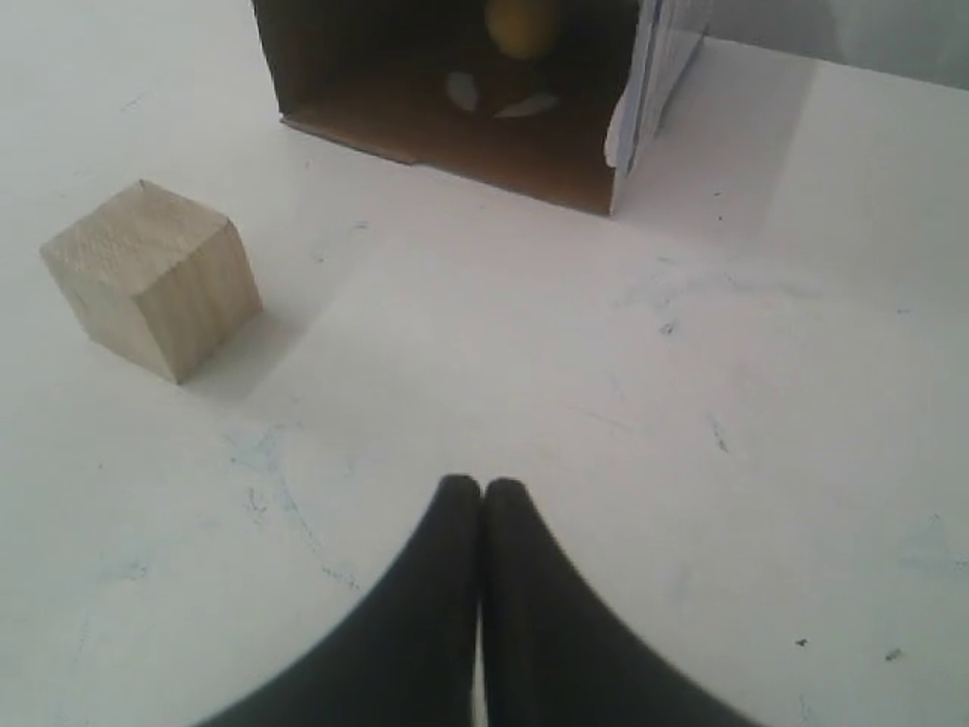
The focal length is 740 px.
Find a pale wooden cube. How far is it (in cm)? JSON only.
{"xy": [153, 273], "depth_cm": 33.2}
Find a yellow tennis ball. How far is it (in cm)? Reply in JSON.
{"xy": [523, 26], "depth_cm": 54.3}
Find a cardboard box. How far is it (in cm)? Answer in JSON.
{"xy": [365, 71], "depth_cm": 55.4}
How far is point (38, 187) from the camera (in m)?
0.474
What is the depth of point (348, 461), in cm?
33.9
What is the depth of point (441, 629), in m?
0.074
